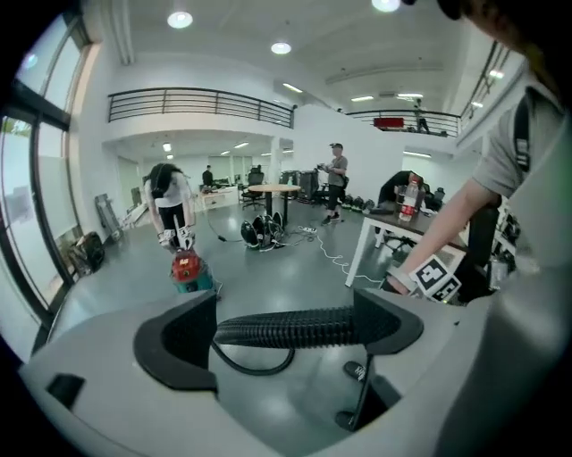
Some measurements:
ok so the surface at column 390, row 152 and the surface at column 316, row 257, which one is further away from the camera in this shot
the surface at column 390, row 152
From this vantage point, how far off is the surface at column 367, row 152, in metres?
approx. 3.17 meters
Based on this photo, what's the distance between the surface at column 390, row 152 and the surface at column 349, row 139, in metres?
approx. 1.26 meters
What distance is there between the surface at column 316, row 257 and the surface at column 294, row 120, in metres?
approx. 5.62 meters
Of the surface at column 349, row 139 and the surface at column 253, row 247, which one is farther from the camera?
the surface at column 349, row 139
